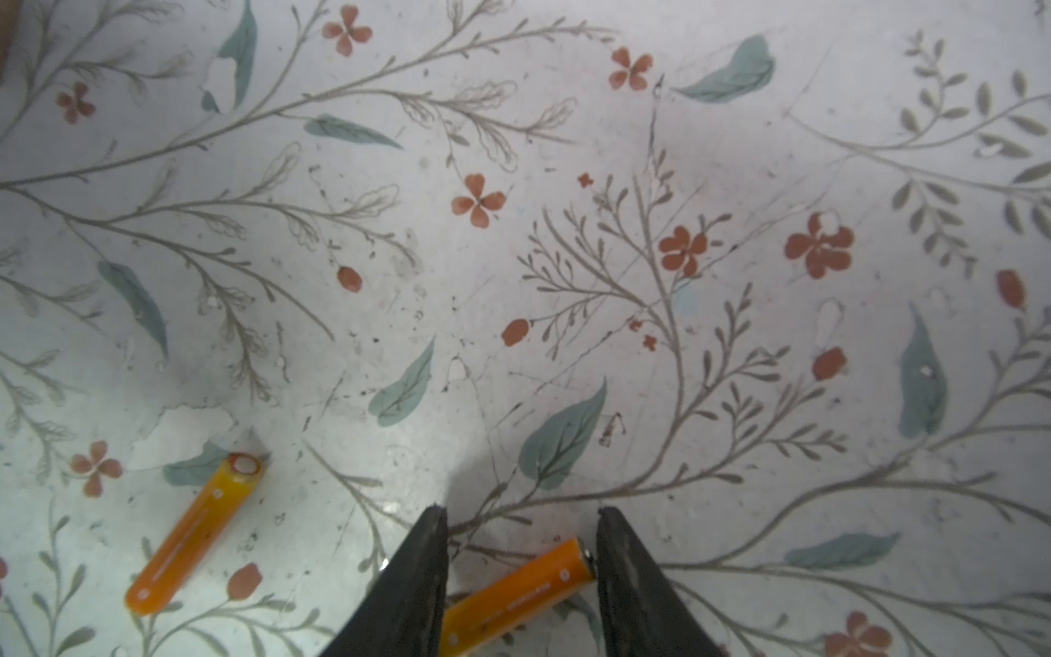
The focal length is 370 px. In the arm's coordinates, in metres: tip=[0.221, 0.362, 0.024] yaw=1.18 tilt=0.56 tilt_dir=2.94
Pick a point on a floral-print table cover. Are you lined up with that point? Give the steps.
Floral-print table cover: at (569, 255)
Going straight down, the gripper lands at: (519, 520)
Error right in the image ≈ 0.014 m
Error up in the image ≈ 0.068 m
Image right, in the arm's axes = (cos(yaw), sin(yaw)) = (cos(1.18), sin(1.18)) = (0.381, 0.925)
Image up, in the arm's axes = (-sin(yaw), cos(yaw)) = (-0.925, 0.381)
Move = error right * image right + error up * image up = 0.014 * (0.381, 0.925) + 0.068 * (-0.925, 0.381) = (-0.058, 0.039) m
Goal = tip + move = (0.221, 0.362) + (-0.058, 0.039) = (0.163, 0.401) m
Distance to move = sqrt((-0.058)^2 + 0.039^2) = 0.070 m
Lined up (within 0.02 m)? 0.070 >= 0.02, so no
